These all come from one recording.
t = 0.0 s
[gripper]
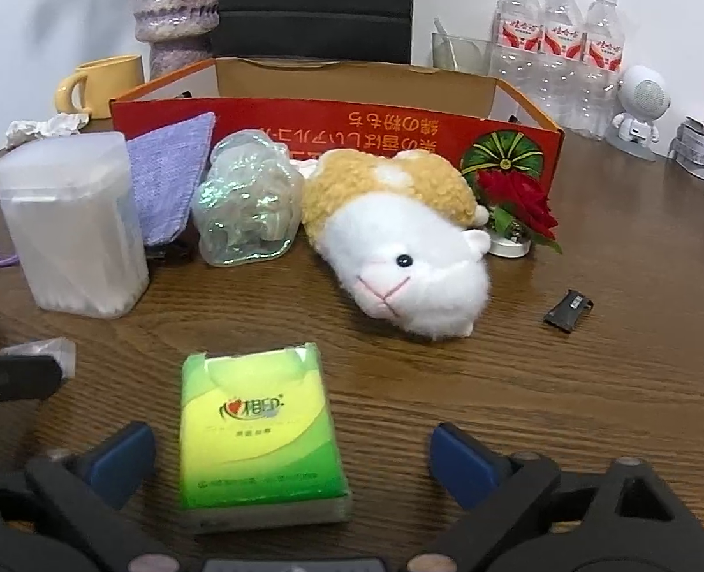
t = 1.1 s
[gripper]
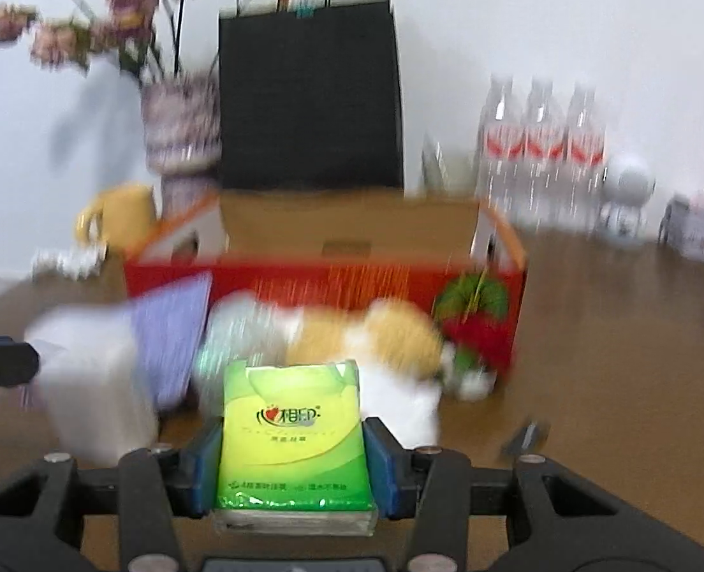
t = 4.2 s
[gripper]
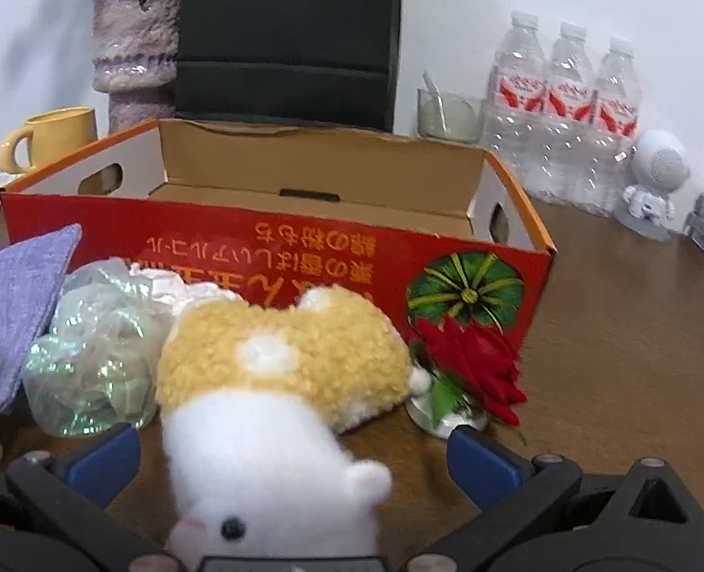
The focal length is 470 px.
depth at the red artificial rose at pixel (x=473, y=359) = 18.1 cm
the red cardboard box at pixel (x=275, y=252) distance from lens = 23.2 cm
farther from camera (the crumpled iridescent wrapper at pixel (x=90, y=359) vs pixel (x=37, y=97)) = Pixel (x=37, y=97)
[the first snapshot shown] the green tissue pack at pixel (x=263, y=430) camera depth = 14.0 cm
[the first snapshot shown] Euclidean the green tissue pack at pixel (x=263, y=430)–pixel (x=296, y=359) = 3.4 cm
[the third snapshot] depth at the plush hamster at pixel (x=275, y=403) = 14.1 cm
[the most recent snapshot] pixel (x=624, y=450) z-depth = 20.1 cm
